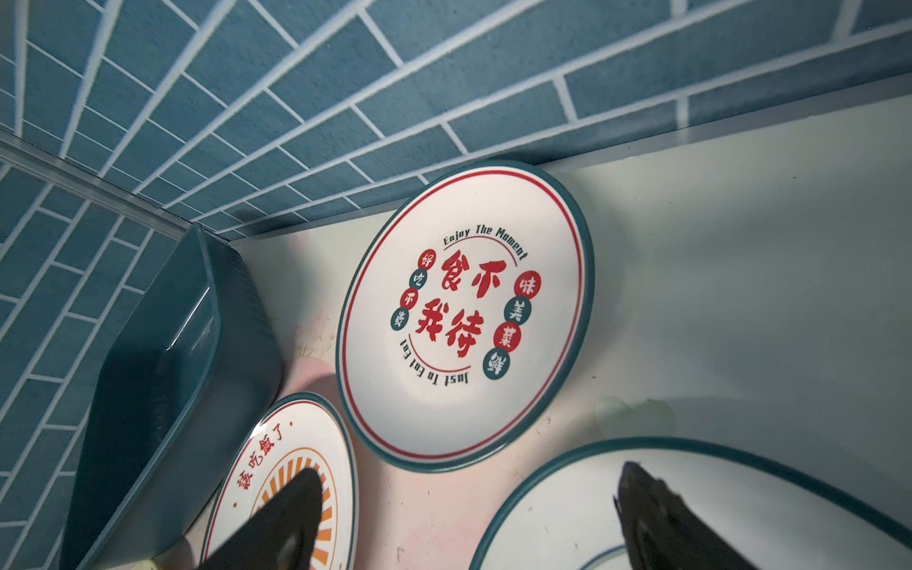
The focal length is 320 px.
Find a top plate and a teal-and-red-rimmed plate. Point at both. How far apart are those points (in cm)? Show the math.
Top plate: at (467, 309), depth ≈ 23.0 cm
Teal-and-red-rimmed plate: at (299, 438), depth ≈ 26.9 cm
Gap across the image ≈ 17.3 cm
Depth gap = 26.9 - 23.0 = 3.9 cm
Straight-line distance = sqrt(gap across the image^2 + depth gap^2) = sqrt(17.3^2 + 3.9^2) = 17.7 cm
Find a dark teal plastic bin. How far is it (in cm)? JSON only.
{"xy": [191, 371], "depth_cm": 45.8}
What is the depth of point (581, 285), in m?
0.16
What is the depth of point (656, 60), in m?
0.18
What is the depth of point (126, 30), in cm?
24.5
